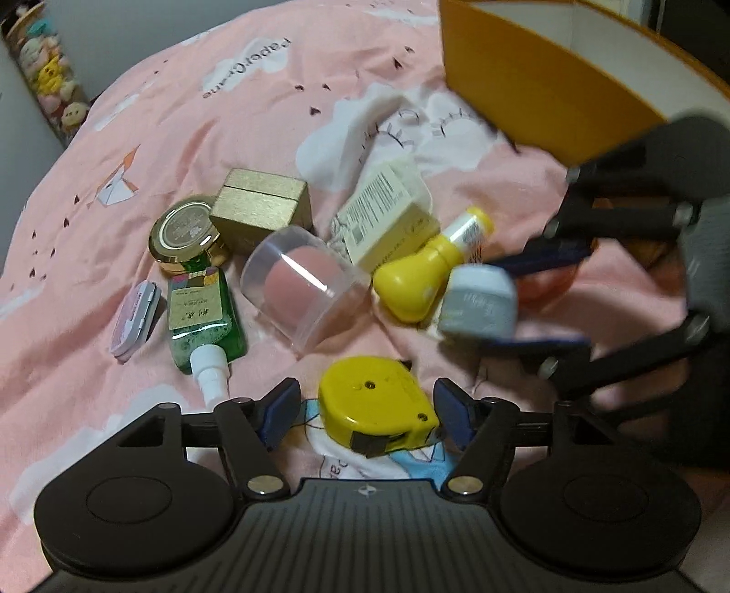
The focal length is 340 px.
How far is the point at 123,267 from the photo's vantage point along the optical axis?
9.85 inches

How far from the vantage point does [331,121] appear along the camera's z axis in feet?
0.884

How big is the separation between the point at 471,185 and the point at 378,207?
0.065m

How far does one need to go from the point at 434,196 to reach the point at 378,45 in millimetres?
370

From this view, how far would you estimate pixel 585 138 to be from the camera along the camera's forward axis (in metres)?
0.177

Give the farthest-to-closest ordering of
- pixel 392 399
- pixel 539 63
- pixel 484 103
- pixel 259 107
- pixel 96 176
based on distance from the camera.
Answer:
1. pixel 96 176
2. pixel 259 107
3. pixel 484 103
4. pixel 539 63
5. pixel 392 399

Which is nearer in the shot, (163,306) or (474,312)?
(474,312)

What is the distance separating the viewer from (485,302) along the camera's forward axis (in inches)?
6.06

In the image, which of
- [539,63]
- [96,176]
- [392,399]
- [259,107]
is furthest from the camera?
[96,176]

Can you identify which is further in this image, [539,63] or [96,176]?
[96,176]

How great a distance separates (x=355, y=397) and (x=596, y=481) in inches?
4.02

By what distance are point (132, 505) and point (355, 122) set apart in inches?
11.73

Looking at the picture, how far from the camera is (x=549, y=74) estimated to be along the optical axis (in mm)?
174

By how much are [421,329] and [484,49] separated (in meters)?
0.249

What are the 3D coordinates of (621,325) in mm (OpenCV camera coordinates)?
(145, 11, 153)

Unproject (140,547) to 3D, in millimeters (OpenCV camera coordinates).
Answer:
(-37, 40, 35)

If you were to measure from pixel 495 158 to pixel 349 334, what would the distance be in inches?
6.66

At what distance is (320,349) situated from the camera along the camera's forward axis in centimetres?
19.6

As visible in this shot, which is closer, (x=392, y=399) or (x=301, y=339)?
(x=392, y=399)

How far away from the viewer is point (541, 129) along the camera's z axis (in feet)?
0.718

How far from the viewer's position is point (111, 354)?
0.662ft

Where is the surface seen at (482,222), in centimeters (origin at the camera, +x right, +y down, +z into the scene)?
(7.0, -5.0, 19.2)

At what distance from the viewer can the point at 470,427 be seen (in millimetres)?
100
